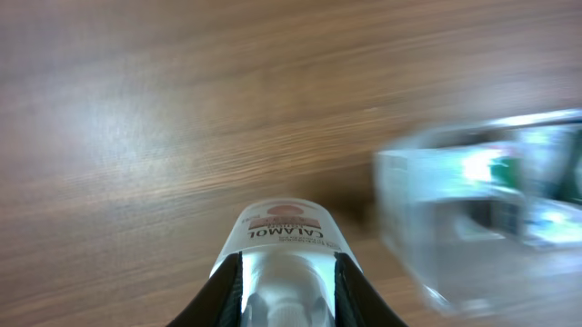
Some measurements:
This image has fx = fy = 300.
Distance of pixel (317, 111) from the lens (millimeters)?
About 286 millimeters from the camera.
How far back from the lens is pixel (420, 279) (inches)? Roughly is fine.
I'd estimate 12 inches.
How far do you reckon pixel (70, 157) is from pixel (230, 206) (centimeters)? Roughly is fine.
About 16 centimeters.
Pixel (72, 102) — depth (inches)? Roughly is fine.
11 inches, roughly.
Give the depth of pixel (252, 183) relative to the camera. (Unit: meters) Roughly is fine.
Pixel (252, 183) sits about 0.29 meters away.
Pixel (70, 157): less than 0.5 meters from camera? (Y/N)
Y
